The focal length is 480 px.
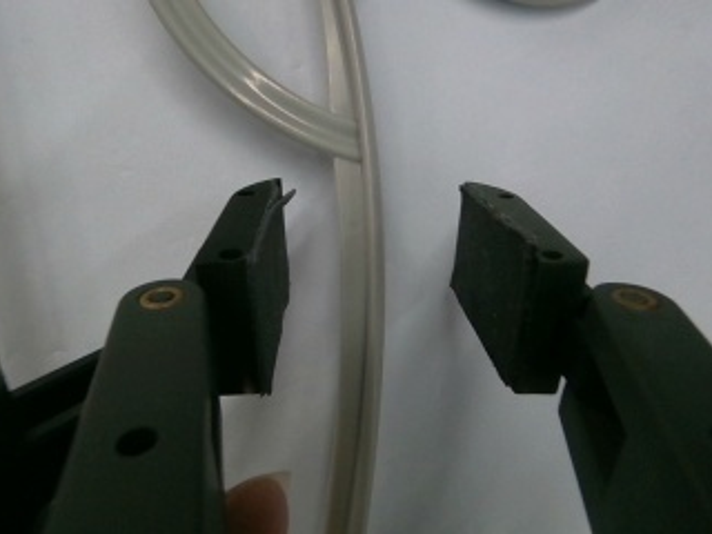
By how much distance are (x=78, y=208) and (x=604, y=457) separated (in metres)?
0.116

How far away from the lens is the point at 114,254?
111 mm

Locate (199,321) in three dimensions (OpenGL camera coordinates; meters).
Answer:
(-0.022, -0.008, -0.068)

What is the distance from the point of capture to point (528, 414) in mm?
117

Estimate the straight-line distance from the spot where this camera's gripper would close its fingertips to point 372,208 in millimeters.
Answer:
11

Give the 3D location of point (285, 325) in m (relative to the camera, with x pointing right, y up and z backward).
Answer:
(-0.017, -0.014, -0.114)

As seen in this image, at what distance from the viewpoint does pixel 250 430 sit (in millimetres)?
111

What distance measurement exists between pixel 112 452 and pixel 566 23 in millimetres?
139

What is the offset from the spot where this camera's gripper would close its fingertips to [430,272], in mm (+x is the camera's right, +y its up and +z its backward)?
(16, -6, -10)

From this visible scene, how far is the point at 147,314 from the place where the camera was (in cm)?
6.9

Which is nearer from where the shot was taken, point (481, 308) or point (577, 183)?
point (481, 308)

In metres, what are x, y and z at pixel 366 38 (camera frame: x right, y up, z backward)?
(0.002, 0.057, -0.121)

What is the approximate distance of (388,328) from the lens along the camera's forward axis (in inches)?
4.56

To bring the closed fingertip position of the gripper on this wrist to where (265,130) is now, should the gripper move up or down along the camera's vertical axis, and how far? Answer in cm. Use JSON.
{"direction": "up", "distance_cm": 2.9}

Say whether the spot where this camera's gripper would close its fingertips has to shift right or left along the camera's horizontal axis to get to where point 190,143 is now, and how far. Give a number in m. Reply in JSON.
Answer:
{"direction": "left", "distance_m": 0.042}

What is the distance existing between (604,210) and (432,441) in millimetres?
72

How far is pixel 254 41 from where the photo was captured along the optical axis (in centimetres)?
11.9

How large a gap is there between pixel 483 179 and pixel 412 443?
0.219 feet

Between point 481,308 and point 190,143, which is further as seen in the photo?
point 190,143

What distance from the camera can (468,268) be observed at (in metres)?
0.099

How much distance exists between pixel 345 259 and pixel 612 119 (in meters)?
0.079

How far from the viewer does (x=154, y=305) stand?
0.071 meters

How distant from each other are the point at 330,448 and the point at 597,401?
0.209 ft

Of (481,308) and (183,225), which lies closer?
(481,308)

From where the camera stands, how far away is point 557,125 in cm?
12.4
